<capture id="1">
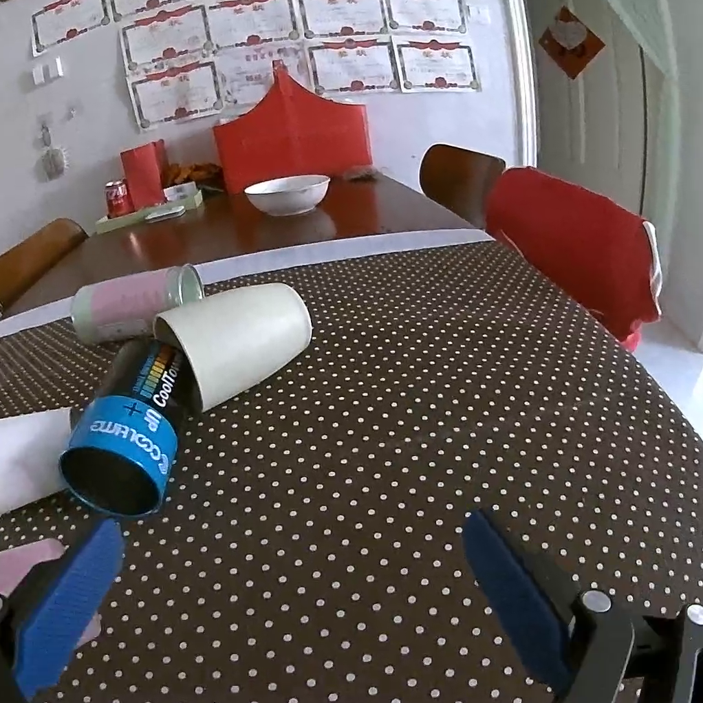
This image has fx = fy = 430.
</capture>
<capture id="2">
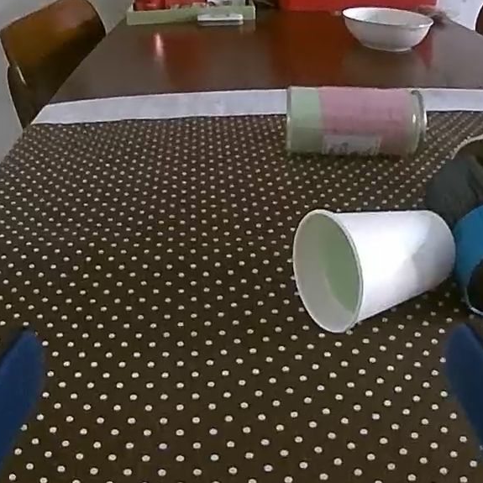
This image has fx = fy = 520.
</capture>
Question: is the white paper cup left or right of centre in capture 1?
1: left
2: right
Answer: 1

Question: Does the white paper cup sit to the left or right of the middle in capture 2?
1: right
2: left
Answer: 1

